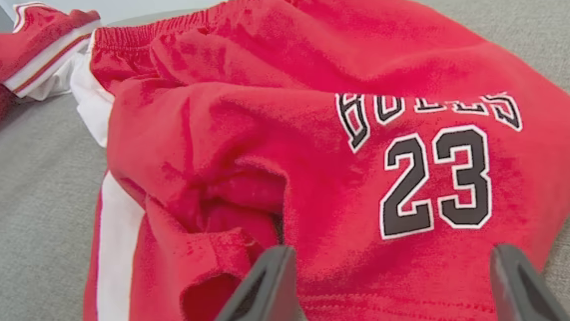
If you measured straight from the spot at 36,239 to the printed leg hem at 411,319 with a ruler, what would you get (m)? That's roughly 0.232 m.
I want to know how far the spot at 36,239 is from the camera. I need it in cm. 30.5 cm, roughly.
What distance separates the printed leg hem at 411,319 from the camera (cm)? Close to 15.1 cm.
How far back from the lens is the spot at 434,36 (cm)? Looks like 23.4 cm.
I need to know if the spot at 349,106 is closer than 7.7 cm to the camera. No
